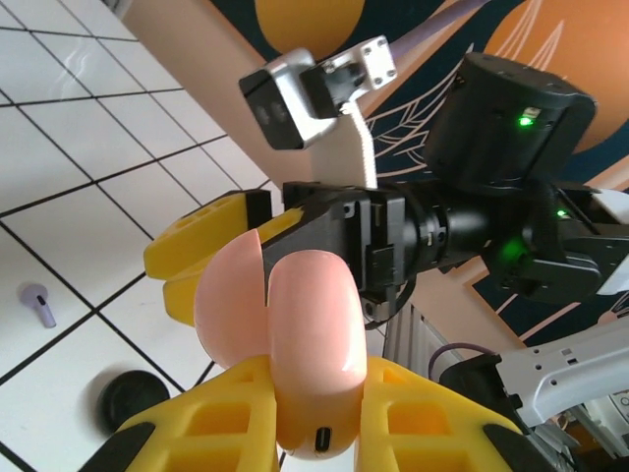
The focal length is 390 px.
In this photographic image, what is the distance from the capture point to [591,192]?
26.9cm

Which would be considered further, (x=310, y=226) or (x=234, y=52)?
(x=234, y=52)

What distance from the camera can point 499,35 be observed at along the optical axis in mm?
555

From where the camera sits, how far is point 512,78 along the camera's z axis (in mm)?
180

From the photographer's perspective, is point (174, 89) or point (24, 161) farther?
point (174, 89)

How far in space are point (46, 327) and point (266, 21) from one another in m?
0.560

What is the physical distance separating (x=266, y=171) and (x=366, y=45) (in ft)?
1.839

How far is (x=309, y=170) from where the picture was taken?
27.65 inches

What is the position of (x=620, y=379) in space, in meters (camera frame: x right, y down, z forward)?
(0.277, 0.127, 0.347)

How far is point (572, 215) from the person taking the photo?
0.244 meters

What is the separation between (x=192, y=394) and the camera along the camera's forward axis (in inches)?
2.83

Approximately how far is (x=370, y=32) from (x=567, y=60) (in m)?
0.285

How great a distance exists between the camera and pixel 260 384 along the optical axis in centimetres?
7.4

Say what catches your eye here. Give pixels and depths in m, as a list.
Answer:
- pink case (295, 334): 0.075 m

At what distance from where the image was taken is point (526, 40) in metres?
0.549

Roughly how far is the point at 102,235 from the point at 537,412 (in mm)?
436

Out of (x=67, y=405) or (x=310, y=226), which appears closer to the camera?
(x=310, y=226)

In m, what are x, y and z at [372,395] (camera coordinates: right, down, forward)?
(0.011, 0.029, 0.071)
